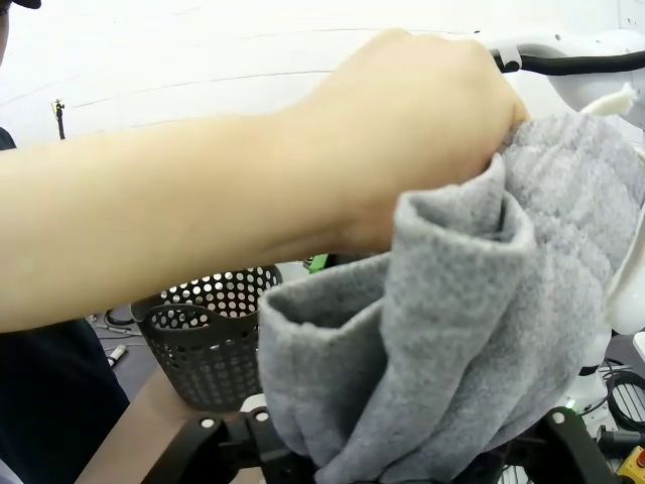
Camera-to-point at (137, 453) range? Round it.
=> 18 inches
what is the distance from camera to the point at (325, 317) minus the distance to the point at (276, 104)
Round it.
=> -62 inches
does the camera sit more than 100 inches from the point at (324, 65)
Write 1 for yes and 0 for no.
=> 0
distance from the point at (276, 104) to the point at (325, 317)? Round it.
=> 68 inches
